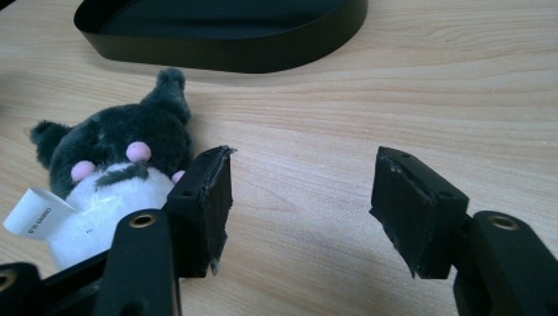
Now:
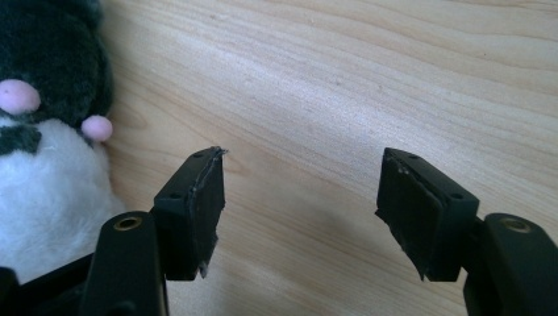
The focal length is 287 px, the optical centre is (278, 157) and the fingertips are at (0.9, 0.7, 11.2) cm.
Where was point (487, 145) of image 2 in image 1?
[525, 155]
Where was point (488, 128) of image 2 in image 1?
[520, 141]
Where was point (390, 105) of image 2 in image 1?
[414, 140]
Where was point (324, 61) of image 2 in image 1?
[349, 120]
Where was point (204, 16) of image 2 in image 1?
[256, 110]
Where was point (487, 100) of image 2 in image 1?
[507, 121]
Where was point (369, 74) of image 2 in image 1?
[389, 122]
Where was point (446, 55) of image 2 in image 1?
[455, 97]
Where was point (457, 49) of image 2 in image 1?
[462, 91]
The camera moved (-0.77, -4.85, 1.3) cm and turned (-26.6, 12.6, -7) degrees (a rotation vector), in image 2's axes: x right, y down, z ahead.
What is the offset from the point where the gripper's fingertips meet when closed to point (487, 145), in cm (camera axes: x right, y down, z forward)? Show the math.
Match in image 1: (525, 155)
Lens distortion: small
With the camera's turn undone = (525, 155) rotated by (26.6, -12.6, 7) degrees = (453, 49)
Shift in y = 49 − 145 = -96 px
Pixels from centre = 49 − 157 = -108 px
Depth = (focal length × move down − pixels from centre × move ahead) / shift = (287 × (-4.85) − (-108) × 1.3) / (-96) = (-1391.95 − (-140.4)) / (-96) = -1251.55 / (-96) = 13.0 cm
Right of the camera = (x − centre x) × depth / focal length = (487 − 278) × 13.0 / 287 = 9.5 cm
Down from the camera = (y − centre y) × depth / focal length = (145 − 157) × 13.0 / 287 = -0.5 cm
Offset = (right, down, depth) − fingertips = (9.5, -0.5, 13.0) − (0.9, 0.7, 11.2) = (8.6, -1.2, 1.8) cm
Between the fingers? no
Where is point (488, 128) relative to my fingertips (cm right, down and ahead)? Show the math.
Match in image 1: (520, 141)
Lens distortion: small
With the camera's turn undone = (520, 141) rotated by (26.6, -12.6, 7) degrees = (455, 34)
Shift in y = 34 − 128 = -94 px
Pixels from centre = 34 − 157 = -123 px
Depth = (focal length × move down − pixels from centre × move ahead) / shift = (287 × (-4.85) − (-123) × 1.3) / (-94) = (-1391.95 − (-159.9)) / (-94) = -1232.05 / (-94) = 13.1 cm
Right of the camera = (x − centre x) × depth / focal length = (488 − 278) × 13.1 / 287 = 9.6 cm
Down from the camera = (y − centre y) × depth / focal length = (128 − 157) × 13.1 / 287 = -1.3 cm
Offset = (right, down, depth) − fingertips = (9.6, -1.3, 13.1) − (0.9, 0.7, 11.2) = (8.7, -2.0, 1.9) cm
Between the fingers? no
